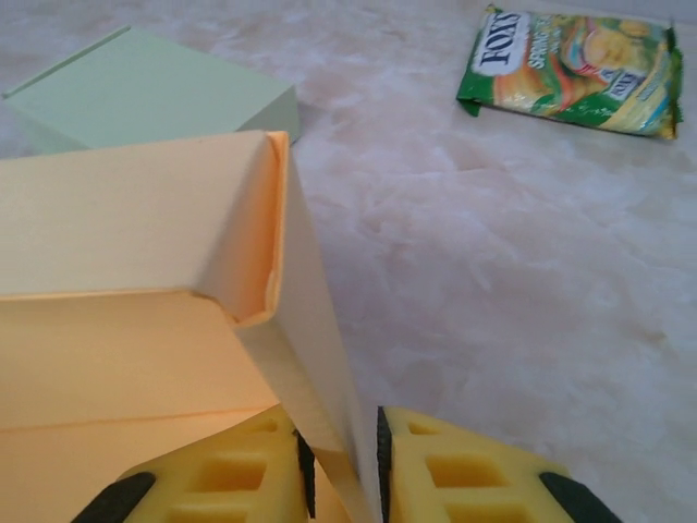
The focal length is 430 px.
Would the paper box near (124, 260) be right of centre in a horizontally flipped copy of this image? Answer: yes
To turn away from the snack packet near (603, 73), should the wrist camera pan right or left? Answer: left
